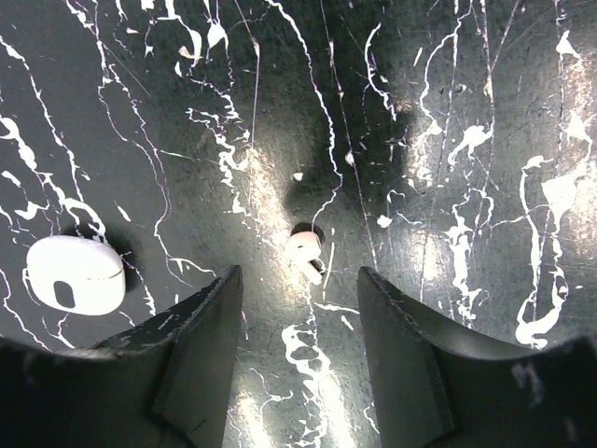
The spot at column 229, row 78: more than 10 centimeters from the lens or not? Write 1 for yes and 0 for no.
1
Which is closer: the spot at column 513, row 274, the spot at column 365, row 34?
The spot at column 365, row 34
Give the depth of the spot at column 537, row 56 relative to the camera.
14.8 centimeters
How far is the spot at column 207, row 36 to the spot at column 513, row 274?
18.7 centimeters
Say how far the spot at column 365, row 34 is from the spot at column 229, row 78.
6.4 centimeters
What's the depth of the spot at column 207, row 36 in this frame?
16.4 centimeters
